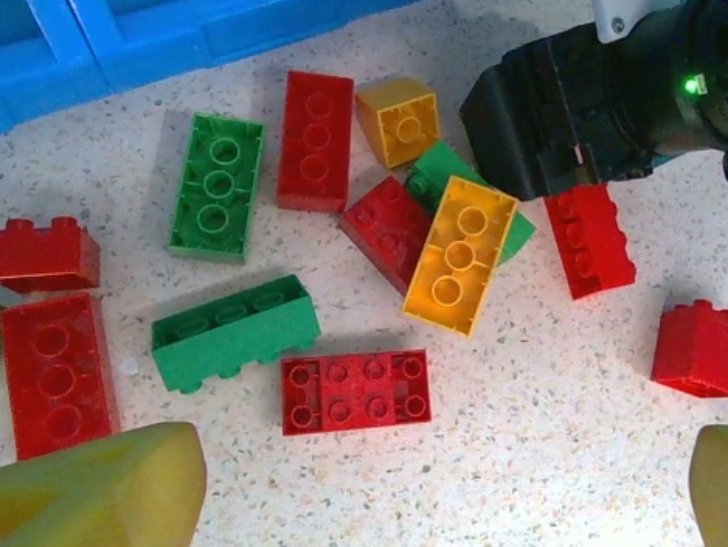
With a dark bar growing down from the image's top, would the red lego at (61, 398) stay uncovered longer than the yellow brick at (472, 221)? yes
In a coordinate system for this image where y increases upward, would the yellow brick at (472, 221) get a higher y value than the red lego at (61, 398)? yes
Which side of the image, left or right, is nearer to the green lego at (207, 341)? left
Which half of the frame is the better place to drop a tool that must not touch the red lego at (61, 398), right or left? right
